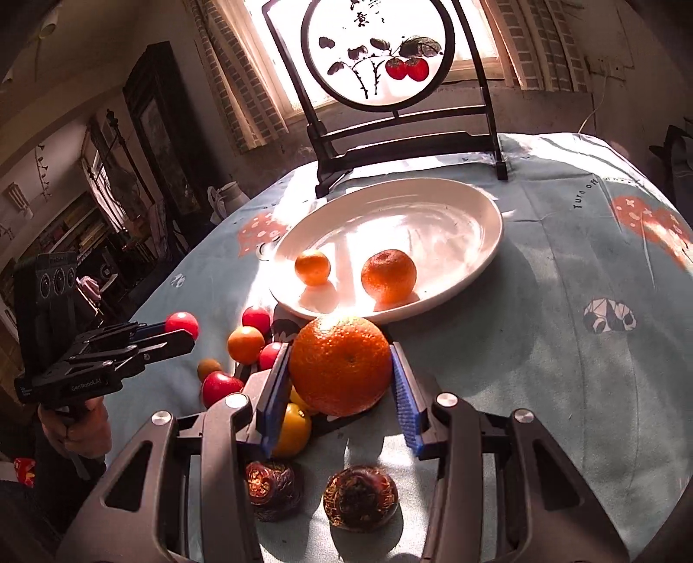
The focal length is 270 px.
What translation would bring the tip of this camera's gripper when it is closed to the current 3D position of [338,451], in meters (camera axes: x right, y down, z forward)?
(-0.004, 0.074, 0.020)

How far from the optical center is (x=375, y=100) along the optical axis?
0.409 metres

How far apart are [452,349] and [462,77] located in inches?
40.95

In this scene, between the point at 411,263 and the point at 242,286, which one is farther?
the point at 242,286

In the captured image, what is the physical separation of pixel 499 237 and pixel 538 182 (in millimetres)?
208

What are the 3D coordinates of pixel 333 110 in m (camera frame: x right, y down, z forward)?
(-0.045, -0.761, 1.004)

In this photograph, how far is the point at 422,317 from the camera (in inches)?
8.18

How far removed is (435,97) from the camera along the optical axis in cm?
80.7

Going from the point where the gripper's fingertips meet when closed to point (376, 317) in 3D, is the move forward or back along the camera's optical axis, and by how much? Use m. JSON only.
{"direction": "forward", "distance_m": 0.052}

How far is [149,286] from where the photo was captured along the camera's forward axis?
1.701m

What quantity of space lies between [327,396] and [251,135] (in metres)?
1.247

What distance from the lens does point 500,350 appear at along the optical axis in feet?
0.518

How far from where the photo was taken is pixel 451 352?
17.5cm

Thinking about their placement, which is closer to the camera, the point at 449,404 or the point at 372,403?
the point at 449,404

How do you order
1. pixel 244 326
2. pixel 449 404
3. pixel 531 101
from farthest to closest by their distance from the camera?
pixel 531 101 → pixel 244 326 → pixel 449 404

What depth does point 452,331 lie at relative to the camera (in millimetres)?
187

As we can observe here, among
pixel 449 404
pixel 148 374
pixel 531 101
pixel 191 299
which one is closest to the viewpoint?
pixel 449 404

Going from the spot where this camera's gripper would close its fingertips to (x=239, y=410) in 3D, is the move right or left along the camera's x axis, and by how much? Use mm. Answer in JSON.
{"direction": "left", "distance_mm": 33}

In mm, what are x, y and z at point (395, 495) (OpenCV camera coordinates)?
(28, 114, 106)

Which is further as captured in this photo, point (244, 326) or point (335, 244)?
point (335, 244)

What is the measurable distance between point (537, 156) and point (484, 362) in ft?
1.397

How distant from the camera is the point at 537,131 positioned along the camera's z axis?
686mm

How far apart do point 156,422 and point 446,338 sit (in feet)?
0.606

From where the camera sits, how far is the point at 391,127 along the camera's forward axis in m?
0.955

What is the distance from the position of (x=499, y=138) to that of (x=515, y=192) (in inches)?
10.63

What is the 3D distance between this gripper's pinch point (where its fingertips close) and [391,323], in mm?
91

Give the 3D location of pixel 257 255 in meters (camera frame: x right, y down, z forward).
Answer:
(-0.134, -0.041, 0.397)
